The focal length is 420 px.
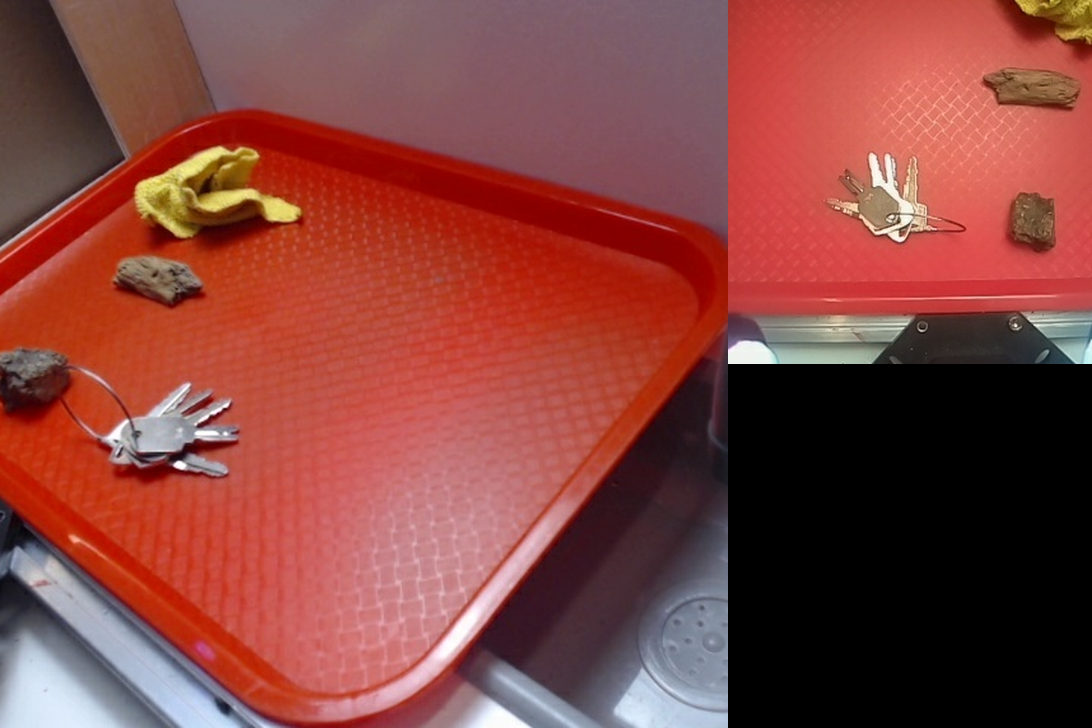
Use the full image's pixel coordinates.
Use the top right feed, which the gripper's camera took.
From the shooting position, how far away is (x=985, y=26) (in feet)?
1.006

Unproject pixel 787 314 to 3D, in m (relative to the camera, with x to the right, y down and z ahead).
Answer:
(-0.082, 0.089, 0.279)

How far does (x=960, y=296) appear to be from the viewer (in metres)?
0.274

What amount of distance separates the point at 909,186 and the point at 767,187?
0.100 meters

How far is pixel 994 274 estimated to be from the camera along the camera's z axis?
0.287m

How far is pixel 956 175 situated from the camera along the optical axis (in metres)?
0.295

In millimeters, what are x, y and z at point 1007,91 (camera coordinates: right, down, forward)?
(69, -64, 296)

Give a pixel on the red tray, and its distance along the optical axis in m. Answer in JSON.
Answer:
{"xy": [733, 280], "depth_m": 0.291}

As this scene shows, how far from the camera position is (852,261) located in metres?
0.291

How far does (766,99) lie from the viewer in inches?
12.03

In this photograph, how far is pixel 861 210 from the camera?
293 millimetres

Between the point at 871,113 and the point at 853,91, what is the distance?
0.071 ft

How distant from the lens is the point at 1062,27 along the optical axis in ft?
0.987

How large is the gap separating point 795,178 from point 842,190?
3.5 centimetres

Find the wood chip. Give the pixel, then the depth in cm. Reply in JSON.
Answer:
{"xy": [1031, 87], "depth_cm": 29.4}

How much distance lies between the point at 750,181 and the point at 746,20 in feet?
0.401
